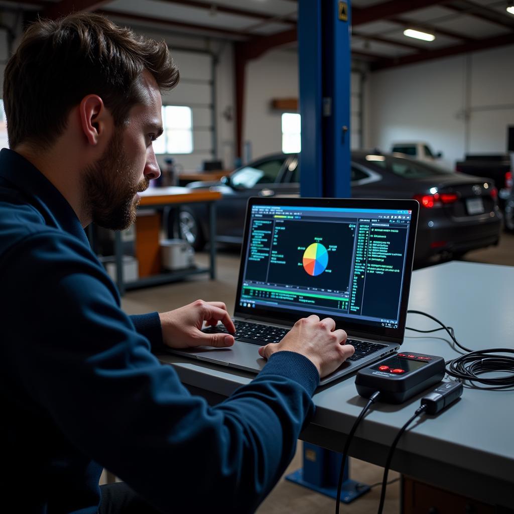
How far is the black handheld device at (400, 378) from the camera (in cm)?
97.2
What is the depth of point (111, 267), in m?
5.62
